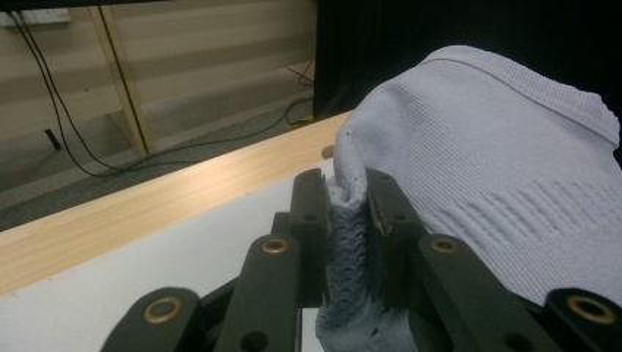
As for the spot at <307, 194> and the spot at <344, 25>, the farther away is the spot at <344, 25>.
In this image, the depth of the spot at <258, 49> is roughly 1525 mm.
The distance from the camera to the spot at <40, 47> is 975 mm.
The range from the camera to the spot at <310, 231> is 78 mm.
Comparing the spot at <28, 216> with the spot at <536, 272>, the nearer to the camera is the spot at <536, 272>.
The distance of the spot at <28, 216> from the spot at <258, 49> is about 1138 mm.
The distance separating the spot at <40, 47> and the spot at <307, 194> is roughly 1278 mm.
The 3D distance between the spot at <344, 25> and the spot at <536, 272> comes to 1318 mm.
